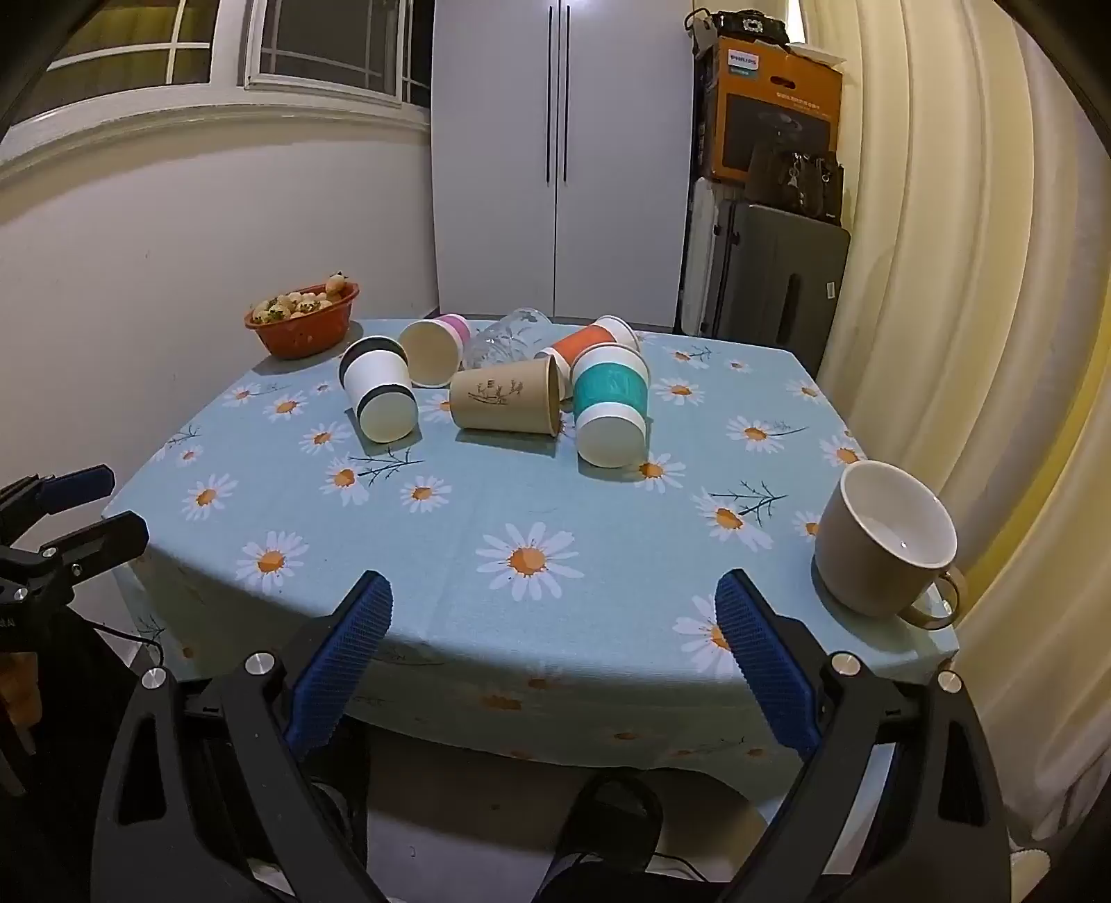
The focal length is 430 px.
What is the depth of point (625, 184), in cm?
135.2
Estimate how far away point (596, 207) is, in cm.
142.5
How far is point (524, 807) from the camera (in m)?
0.435
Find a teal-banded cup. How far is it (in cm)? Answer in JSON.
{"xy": [607, 374], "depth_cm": 34.1}
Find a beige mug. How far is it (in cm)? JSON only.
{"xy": [866, 572], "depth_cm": 19.5}
